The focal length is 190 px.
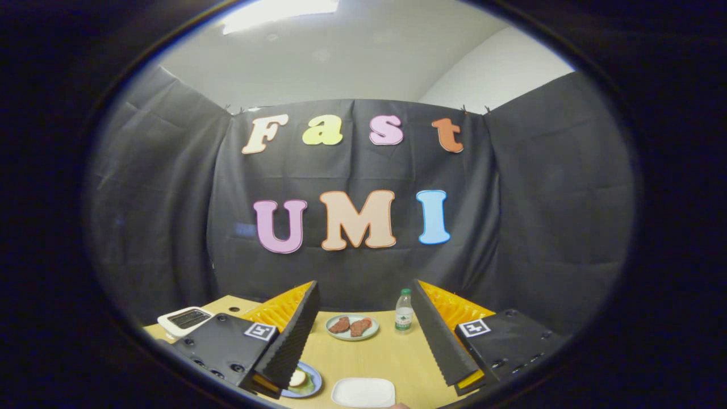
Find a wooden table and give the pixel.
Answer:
[363,357]

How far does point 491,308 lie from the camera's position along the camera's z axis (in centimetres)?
84.0

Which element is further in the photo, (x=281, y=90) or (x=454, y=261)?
(x=281, y=90)

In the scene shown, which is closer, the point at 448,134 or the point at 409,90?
the point at 448,134

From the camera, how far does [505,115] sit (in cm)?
84.3

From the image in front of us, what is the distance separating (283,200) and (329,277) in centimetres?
51.3

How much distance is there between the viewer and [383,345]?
47.8 cm

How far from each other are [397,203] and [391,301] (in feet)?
1.946

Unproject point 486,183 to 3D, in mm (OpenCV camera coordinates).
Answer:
(711, -194, 954)

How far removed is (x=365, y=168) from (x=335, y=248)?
496 millimetres

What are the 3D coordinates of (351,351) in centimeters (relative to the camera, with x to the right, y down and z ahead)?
(-5.6, 52.2, 43.9)

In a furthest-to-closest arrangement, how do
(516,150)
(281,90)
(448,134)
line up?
1. (281,90)
2. (448,134)
3. (516,150)

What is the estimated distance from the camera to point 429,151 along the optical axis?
1.007 meters

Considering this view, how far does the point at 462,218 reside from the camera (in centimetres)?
94.2

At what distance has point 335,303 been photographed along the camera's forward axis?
840 mm

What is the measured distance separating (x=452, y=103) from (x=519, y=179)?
125.4 cm

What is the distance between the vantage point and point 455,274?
882 millimetres

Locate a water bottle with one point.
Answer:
(404,311)

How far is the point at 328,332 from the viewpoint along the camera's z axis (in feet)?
1.762
